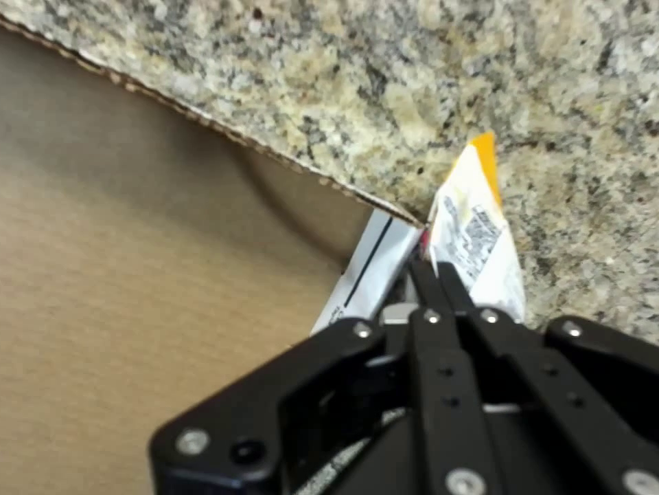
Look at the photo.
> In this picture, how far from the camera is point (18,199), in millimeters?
approx. 201 millimeters
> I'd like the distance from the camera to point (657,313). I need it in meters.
approx. 0.22 meters
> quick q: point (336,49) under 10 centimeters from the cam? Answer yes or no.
no
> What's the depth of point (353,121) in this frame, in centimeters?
approx. 22 centimeters
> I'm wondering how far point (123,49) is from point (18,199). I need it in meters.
approx. 0.07 meters
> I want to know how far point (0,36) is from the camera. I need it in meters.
approx. 0.18 meters
